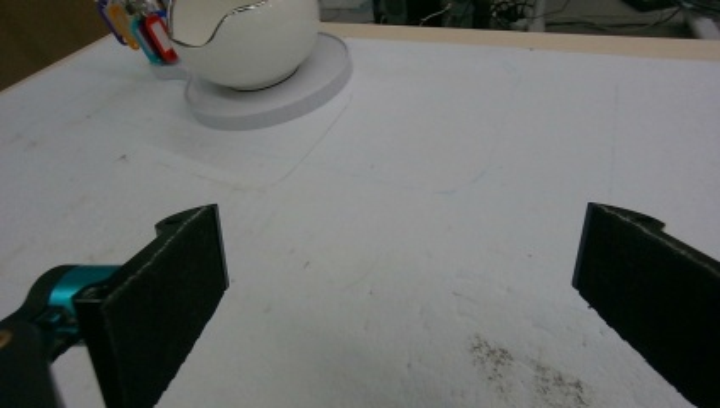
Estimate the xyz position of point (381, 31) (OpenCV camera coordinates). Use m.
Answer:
(0.027, -0.214, 0.459)

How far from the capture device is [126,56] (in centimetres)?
48.9

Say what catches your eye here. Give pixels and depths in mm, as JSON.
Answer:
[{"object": "bowl", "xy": [247, 43], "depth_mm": 281}]

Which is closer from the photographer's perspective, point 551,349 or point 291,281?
point 551,349

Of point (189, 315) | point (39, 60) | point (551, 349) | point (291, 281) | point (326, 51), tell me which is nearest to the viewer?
point (189, 315)

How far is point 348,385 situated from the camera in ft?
0.545

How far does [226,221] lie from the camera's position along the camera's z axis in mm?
248

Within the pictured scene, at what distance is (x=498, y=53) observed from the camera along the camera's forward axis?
34.2cm

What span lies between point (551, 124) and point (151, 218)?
29.3cm

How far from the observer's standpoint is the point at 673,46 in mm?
306

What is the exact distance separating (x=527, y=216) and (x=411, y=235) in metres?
0.067

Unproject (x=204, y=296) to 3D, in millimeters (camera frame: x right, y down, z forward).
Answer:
(-33, 20, 79)

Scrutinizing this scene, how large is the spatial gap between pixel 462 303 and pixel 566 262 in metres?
0.059

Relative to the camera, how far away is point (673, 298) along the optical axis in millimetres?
69

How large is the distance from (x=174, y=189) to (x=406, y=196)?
177 mm

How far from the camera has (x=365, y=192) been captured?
24.7cm

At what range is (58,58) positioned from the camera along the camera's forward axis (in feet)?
5.155

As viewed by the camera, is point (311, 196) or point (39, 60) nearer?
point (311, 196)
